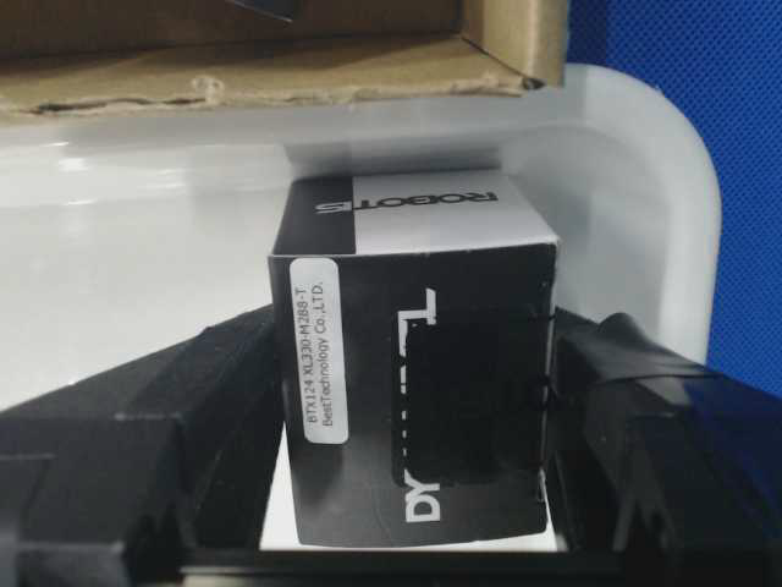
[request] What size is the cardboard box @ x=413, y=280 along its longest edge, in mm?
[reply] It's about 67 millimeters long.
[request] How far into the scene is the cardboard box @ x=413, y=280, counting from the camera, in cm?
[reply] Around 11.5 centimeters.
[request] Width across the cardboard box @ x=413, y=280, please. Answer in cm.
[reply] About 4.2 centimeters, judging by the image.
